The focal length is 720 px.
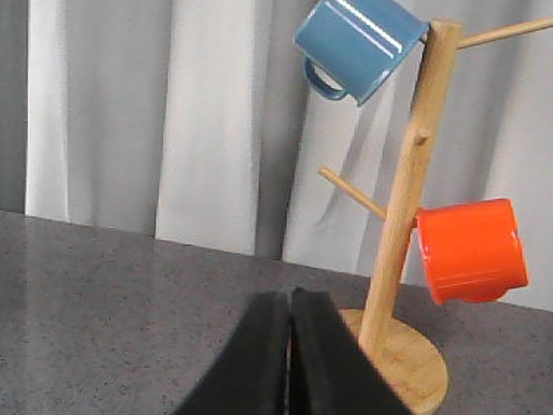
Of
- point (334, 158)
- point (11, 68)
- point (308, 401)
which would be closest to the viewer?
point (308, 401)

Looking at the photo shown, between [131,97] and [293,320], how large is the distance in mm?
644

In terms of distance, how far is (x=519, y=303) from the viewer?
72.2 cm

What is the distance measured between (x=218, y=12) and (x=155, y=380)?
316mm

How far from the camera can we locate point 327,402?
0.081 m

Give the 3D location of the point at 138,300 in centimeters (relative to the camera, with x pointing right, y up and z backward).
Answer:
(-12.1, -8.2, -64.7)

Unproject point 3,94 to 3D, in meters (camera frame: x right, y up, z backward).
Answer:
(-0.276, 0.114, -0.734)

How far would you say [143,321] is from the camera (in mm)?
623

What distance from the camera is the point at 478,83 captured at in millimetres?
658

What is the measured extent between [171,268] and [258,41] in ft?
0.756

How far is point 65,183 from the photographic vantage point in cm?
72.9

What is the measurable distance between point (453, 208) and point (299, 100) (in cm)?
22.0

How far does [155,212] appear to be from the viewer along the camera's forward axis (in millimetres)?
759

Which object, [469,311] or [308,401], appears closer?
[308,401]

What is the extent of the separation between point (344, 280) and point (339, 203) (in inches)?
3.11

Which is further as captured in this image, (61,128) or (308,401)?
(61,128)

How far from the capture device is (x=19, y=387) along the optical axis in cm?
53.4

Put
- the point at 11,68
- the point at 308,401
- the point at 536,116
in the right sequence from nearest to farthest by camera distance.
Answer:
the point at 308,401, the point at 536,116, the point at 11,68

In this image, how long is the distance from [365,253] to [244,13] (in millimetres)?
263

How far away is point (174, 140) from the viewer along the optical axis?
0.710 metres

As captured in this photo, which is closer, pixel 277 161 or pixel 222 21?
pixel 222 21

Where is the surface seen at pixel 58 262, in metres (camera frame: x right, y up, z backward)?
(-0.203, -0.051, -0.683)

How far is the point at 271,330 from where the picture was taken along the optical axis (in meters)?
0.098
